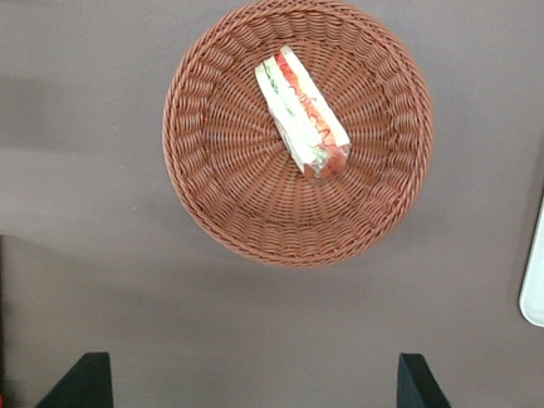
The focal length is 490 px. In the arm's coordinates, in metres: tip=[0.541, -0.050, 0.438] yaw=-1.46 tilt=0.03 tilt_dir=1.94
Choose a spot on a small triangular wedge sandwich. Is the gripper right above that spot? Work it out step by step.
Small triangular wedge sandwich: pixel (302, 113)
Going straight down, the gripper lands at: (292, 187)
Offset right in the picture ~ 0.013 m
Offset up in the picture ~ 0.086 m
Picture right, in the arm's axes = (cos(yaw), sin(yaw)) = (cos(-1.46), sin(-1.46)) = (0.111, -0.994)
Picture up, in the arm's axes = (-sin(yaw), cos(yaw)) = (0.994, 0.111)
Move = offset right * picture right + offset up * picture up = 0.013 * (0.111, -0.994) + 0.086 * (0.994, 0.111) = (0.087, -0.003) m
Target = tip + move = (0.541, -0.050) + (0.087, -0.003) = (0.628, -0.053) m
Distance to move = sqrt(0.087**2 + (-0.003)**2) = 0.087 m
Lined up (within 0.02 m)? 0.087 >= 0.02, so no
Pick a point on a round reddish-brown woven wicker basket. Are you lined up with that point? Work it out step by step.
Round reddish-brown woven wicker basket: pixel (216, 173)
Going straight down, the gripper lands at: (292, 187)
Offset right in the picture ~ -0.090 m
Offset up in the picture ~ 0.017 m
Picture right, in the arm's axes = (cos(yaw), sin(yaw)) = (cos(-1.46), sin(-1.46)) = (0.111, -0.994)
Picture up, in the arm's axes = (-sin(yaw), cos(yaw)) = (0.994, 0.111)
Move = offset right * picture right + offset up * picture up = -0.090 * (0.111, -0.994) + 0.017 * (0.994, 0.111) = (0.007, 0.091) m
Target = tip + move = (0.541, -0.050) + (0.007, 0.091) = (0.548, 0.041) m
Distance to move = sqrt(0.007**2 + 0.091**2) = 0.091 m
Lined up (within 0.02 m)? 0.091 >= 0.02, so no
